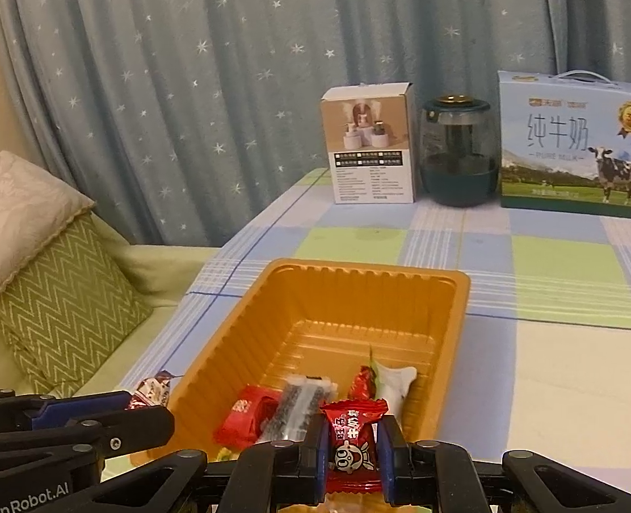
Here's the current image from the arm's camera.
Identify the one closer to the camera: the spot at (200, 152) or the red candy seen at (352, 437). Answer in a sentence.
Looking at the spot at (200, 152) and the red candy seen at (352, 437), what sits nearer the lens is the red candy seen at (352, 437).
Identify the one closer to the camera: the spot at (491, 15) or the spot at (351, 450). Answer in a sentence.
Looking at the spot at (491, 15) and the spot at (351, 450), what sits nearer the lens is the spot at (351, 450).
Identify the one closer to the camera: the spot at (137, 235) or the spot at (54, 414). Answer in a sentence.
Looking at the spot at (137, 235) and the spot at (54, 414), what sits nearer the lens is the spot at (54, 414).
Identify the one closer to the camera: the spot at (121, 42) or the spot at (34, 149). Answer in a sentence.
Looking at the spot at (121, 42) and the spot at (34, 149), what sits nearer the lens is the spot at (121, 42).
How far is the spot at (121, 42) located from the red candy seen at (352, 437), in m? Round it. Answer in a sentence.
The actual distance between the spot at (121, 42) and the red candy seen at (352, 437) is close to 1.20 m.
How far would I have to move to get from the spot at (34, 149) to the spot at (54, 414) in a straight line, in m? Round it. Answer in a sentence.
Measured point to point, the spot at (34, 149) and the spot at (54, 414) are 1.46 m apart.
